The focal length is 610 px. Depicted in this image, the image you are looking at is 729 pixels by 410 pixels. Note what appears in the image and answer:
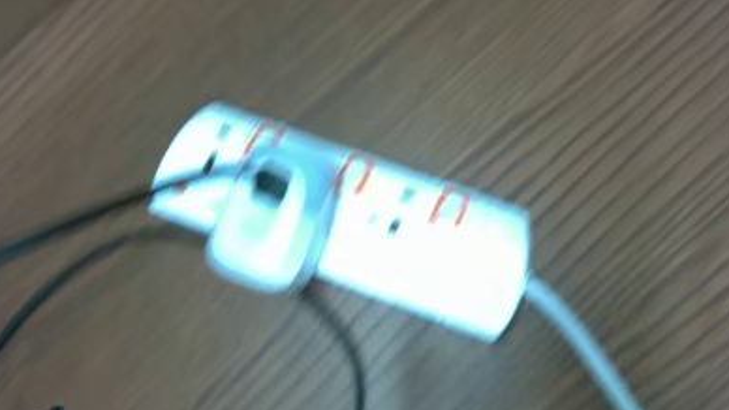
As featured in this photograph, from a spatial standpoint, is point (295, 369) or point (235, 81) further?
point (235, 81)

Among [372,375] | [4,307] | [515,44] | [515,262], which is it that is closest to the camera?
[515,262]

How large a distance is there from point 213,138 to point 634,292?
0.239 metres

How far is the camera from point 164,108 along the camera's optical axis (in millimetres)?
382

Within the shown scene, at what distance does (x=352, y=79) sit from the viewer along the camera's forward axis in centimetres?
36.2

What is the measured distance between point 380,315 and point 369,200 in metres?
0.064

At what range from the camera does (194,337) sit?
0.347 metres

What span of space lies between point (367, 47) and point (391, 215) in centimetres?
11.1

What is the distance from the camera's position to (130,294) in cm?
36.0

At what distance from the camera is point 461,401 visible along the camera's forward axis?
311 millimetres

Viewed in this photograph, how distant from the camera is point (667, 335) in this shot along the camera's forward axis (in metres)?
0.298

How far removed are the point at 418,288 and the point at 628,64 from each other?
171 mm

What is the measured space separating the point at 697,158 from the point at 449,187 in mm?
134

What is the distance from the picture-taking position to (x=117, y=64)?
39.6 centimetres

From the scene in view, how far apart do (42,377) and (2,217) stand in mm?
103

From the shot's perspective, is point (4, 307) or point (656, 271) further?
point (4, 307)

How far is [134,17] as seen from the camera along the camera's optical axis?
1.314 feet

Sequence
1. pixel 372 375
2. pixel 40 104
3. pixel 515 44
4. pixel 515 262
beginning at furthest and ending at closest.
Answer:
pixel 40 104 > pixel 515 44 > pixel 372 375 > pixel 515 262

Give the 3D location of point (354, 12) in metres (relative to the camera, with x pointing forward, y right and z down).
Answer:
(0.372, -0.005, -0.114)

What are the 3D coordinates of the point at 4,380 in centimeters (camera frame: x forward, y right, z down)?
(36.4, -21.1, 10.4)

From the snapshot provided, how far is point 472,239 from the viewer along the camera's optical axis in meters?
0.301

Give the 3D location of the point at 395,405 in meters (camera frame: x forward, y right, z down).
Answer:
(0.317, 0.017, 0.106)

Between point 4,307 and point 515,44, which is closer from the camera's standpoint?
point 515,44
